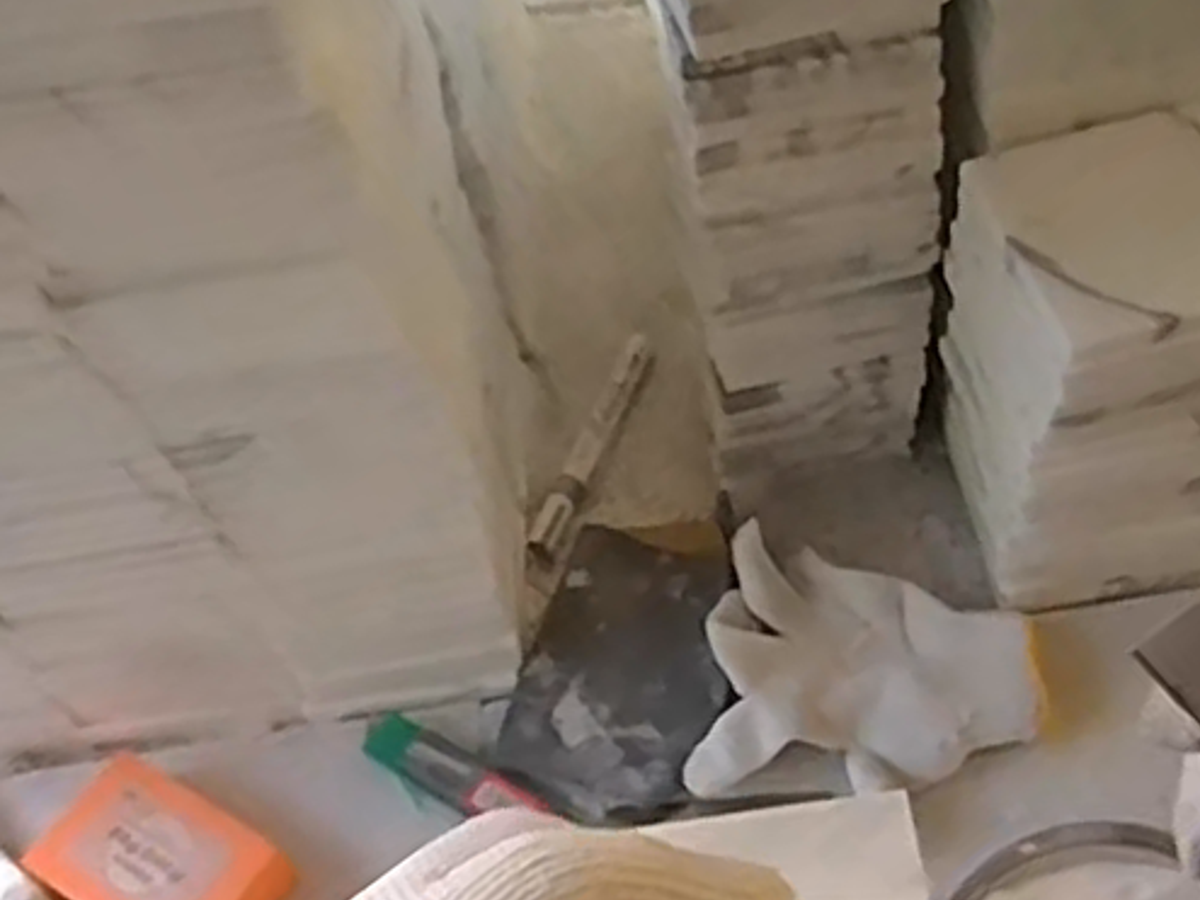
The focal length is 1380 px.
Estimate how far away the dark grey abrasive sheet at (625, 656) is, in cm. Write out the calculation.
Opposite edges: (690, 553), (576, 819)
True size across the view ≈ 13.6 cm
Size in the image = √((690 − 576)² + (819 − 553)²) = 289 px
Depth = focal length × true size / size in the image = 1380 × 13.6 / 289 = 64.9 cm
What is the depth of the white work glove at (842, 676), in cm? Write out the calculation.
Opposite edges: (713, 657), (1035, 659)
True size across the view ≈ 14.5 cm
Size in the image = √((1035 − 713)² + (659 − 657)²) = 322 px
Depth = focal length × true size / size in the image = 1380 × 14.5 / 322 = 62.1 cm
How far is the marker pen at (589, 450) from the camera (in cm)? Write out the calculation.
Opposite edges: (649, 341), (531, 561)
True size across the view ≈ 13.2 cm
Size in the image = √((649 − 531)² + (561 − 341)²) = 250 px
Depth = focal length × true size / size in the image = 1380 × 13.2 / 250 = 72.9 cm
